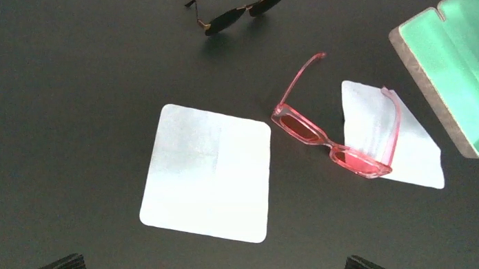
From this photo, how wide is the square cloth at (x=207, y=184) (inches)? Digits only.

5.3

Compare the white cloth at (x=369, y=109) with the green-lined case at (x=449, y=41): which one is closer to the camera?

green-lined case

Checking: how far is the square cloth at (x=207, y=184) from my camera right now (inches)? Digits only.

12.9

